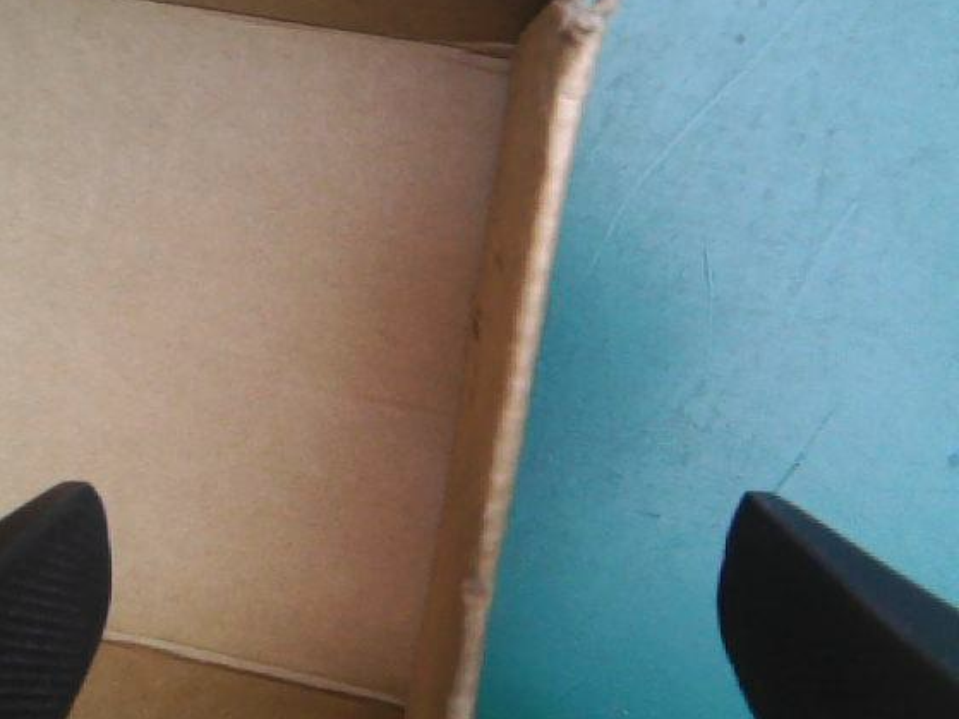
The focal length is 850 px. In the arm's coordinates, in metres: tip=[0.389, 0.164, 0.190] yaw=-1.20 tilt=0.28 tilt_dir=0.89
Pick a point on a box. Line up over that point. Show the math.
Box: pixel (210, 213)
Going straight down, the gripper lands at: (467, 401)
Error right in the image ≈ -0.069 m
Error up in the image ≈ 0.047 m
Image right, in the arm's axes = (cos(yaw), sin(yaw)) = (cos(-1.20), sin(-1.20)) = (0.362, -0.932)
Image up, in the arm's axes = (-sin(yaw), cos(yaw)) = (0.932, 0.362)
Move = error right × image right + error up × image up = -0.069 × (0.362, -0.932) + 0.047 × (0.932, 0.362) = (0.019, 0.081) m
New position = tip + move = (0.389, 0.164) + (0.019, 0.081) = (0.408, 0.245) m
Length of the move = √(0.019² + 0.081²) = 0.083 m
Lined up before moving (within 0.02 m)? 0.083 ≥ 0.02, so no
